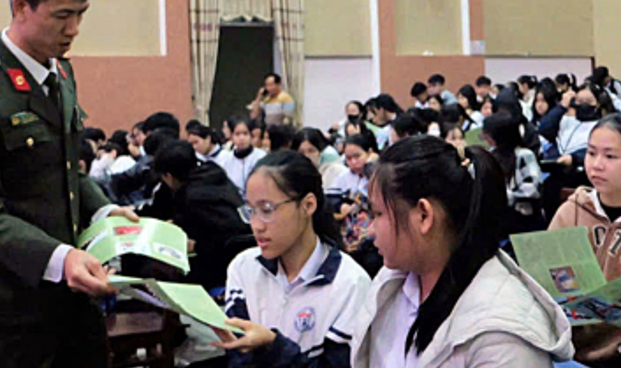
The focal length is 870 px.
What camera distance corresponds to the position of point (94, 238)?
6.59ft

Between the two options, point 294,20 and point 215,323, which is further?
point 294,20

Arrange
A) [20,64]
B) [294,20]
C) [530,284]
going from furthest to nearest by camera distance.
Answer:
1. [294,20]
2. [20,64]
3. [530,284]

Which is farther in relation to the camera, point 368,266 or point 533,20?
point 533,20

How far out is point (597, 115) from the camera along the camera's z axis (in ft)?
24.1

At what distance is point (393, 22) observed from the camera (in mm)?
12206

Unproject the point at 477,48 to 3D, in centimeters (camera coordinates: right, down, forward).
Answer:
(247, -201, 1284)

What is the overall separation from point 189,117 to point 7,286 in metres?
9.06

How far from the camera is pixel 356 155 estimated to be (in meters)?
5.45

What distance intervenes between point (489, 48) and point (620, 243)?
35.3 ft

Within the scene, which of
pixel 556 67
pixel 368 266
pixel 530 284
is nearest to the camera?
pixel 530 284

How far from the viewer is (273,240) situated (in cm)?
235

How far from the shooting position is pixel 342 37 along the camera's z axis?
11992 millimetres

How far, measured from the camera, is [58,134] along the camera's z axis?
1994mm

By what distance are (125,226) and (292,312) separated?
53cm

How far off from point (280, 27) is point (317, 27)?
61cm

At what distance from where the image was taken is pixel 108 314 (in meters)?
3.85

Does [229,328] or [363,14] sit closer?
[229,328]

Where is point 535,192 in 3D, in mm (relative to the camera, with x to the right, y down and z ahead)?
(1266, 48, 4926)

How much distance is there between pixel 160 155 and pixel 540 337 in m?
3.12

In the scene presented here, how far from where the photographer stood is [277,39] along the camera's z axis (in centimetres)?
1153

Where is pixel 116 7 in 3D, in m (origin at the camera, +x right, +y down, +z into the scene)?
(-2.34, -2.13, 10.44)

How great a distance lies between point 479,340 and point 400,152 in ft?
1.30
